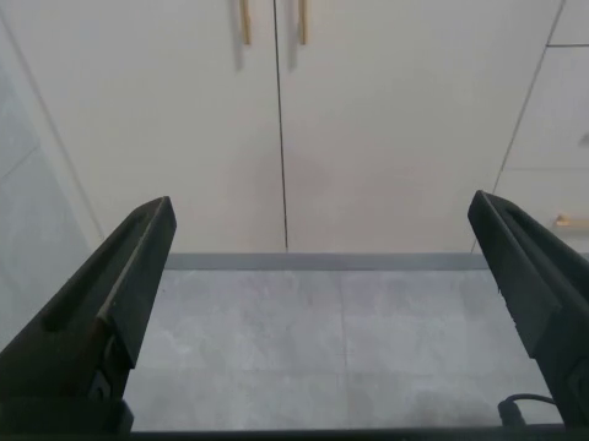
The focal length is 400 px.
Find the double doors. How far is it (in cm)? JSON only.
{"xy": [395, 123], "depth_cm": 68.2}
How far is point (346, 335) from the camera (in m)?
0.859
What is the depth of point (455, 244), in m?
0.876
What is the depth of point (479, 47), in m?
0.596
